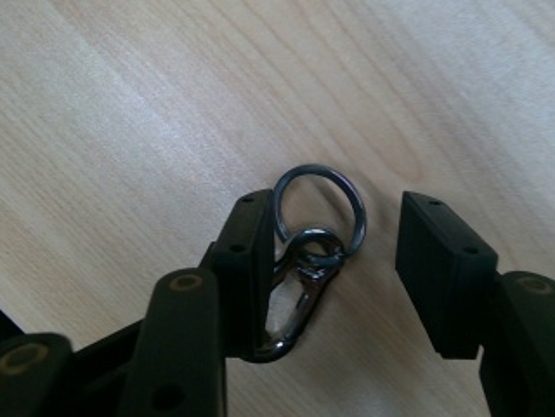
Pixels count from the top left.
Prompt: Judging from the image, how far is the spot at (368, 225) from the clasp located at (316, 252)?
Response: 18 mm

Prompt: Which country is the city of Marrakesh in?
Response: Marrakesh is in Morocco.

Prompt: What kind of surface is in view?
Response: It is a light surface with a wood-grain pattern.

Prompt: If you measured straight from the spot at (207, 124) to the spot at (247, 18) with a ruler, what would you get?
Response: 33 mm

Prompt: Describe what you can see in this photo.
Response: Two dark gripper jaws reach in from the bottom of the view over a pale, wood-grained surface. Between them lies a shiny metal clip attached to a round metal ring, with the left jaw covering part of the clip.

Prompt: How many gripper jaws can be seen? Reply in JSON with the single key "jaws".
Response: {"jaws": 2}

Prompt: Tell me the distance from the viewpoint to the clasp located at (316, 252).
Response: 116 mm

